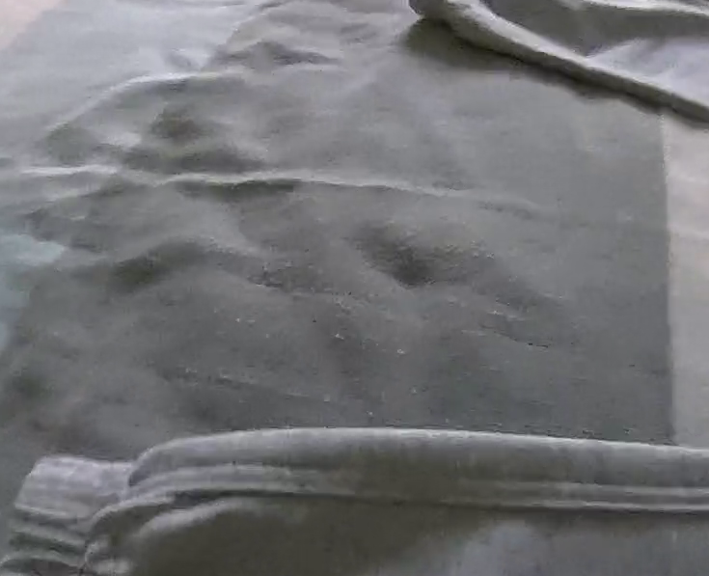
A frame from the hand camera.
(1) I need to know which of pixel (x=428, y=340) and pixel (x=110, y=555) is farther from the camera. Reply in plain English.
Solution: Pixel (x=428, y=340) is deeper.
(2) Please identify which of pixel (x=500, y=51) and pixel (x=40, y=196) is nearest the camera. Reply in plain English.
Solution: Pixel (x=40, y=196), it seems.
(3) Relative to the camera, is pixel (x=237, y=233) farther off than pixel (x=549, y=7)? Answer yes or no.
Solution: no
